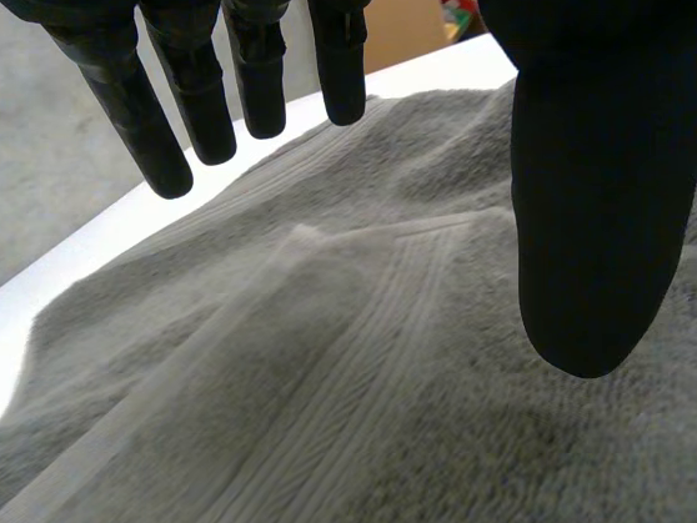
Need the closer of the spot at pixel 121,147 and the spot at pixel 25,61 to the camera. the spot at pixel 25,61
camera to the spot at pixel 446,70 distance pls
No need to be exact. approx. 639 mm
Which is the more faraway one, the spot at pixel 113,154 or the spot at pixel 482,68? the spot at pixel 113,154
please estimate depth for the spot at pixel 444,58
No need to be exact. approx. 710 mm
